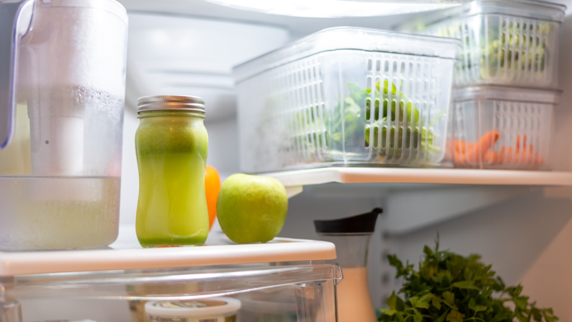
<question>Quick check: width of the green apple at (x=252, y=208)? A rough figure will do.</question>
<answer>I'd estimate 75 mm.</answer>
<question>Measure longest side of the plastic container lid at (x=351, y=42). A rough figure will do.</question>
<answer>Somewhere around 285 mm.</answer>
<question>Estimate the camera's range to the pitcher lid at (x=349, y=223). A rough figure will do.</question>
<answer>About 847 mm.</answer>
